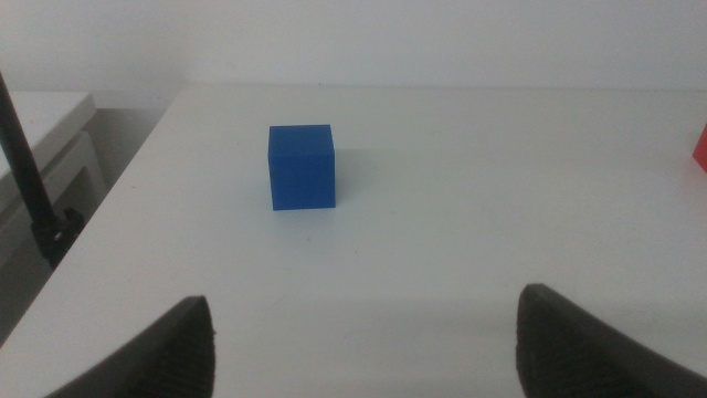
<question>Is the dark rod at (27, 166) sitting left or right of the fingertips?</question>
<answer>Left</answer>
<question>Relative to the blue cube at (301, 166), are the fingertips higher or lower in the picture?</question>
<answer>Lower</answer>
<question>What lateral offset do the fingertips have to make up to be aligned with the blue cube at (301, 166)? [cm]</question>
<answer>4.3 cm left</answer>
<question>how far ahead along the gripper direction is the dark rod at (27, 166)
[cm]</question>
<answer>About 31.3 cm</answer>
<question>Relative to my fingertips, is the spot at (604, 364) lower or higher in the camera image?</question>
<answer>Lower</answer>
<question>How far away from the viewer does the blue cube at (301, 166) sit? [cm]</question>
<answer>About 37.8 cm</answer>
